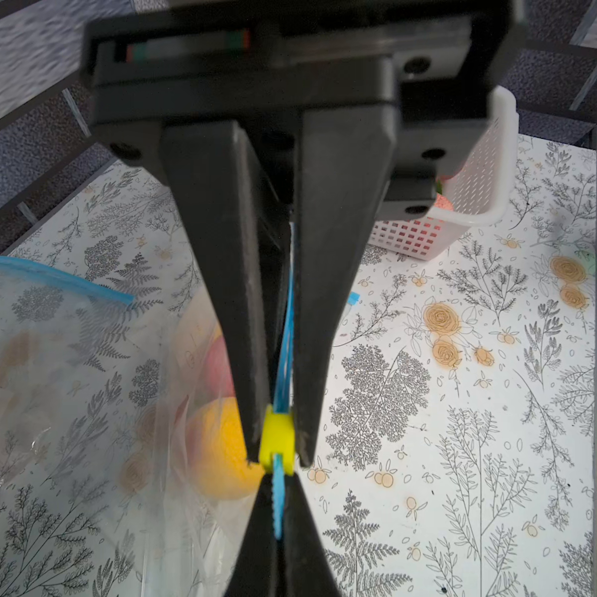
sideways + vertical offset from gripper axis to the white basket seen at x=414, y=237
right: 0.161 metres, down: 0.030 metres
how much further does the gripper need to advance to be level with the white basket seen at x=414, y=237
0.311 metres
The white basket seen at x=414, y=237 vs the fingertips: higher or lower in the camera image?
higher
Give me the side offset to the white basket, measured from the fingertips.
right: 0.161 metres
